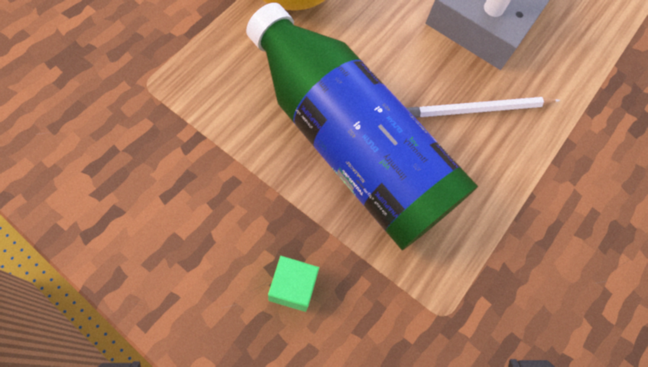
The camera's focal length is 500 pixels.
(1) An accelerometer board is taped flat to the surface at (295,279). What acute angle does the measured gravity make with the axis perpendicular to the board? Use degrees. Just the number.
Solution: 0
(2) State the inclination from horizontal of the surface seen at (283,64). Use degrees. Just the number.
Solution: 50
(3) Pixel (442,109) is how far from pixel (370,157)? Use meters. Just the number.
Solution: 0.097
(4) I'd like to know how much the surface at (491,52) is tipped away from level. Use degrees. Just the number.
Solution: 90
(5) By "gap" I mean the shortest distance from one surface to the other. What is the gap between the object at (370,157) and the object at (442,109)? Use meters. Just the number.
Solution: 0.020
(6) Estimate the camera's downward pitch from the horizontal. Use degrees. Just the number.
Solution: 68
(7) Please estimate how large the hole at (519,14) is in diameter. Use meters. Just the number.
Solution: 0.006
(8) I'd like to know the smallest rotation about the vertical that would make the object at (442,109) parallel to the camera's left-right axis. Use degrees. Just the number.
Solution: 8
